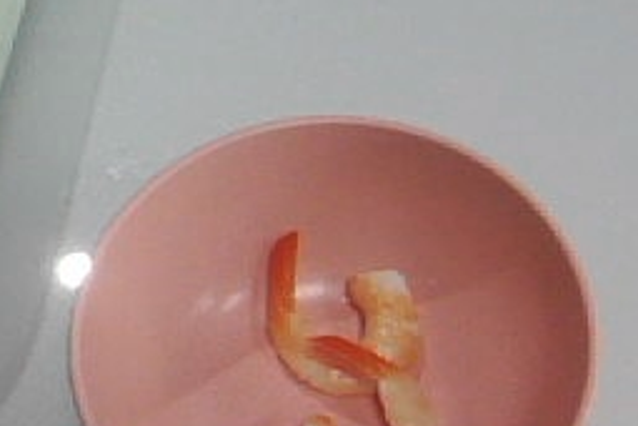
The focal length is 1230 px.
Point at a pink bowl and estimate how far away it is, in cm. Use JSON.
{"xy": [188, 404], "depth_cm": 35.4}
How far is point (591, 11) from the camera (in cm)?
44.9
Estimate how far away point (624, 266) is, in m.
0.39
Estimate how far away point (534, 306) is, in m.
0.34
